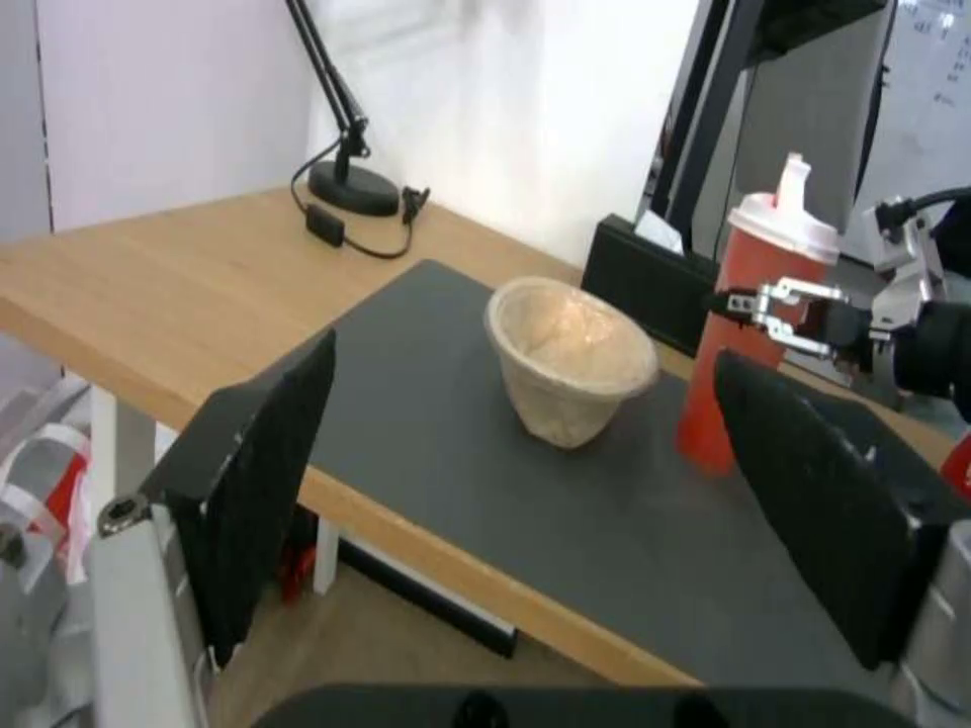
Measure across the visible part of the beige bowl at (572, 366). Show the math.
Actual size ≈ 13.7 cm
Edges: (500, 288), (614, 411)
Size in pixels = √((614 − 500)² + (411 − 288)²) = 168 px
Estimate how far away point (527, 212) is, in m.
0.92
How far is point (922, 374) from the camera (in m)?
0.37
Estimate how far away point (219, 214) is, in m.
0.60
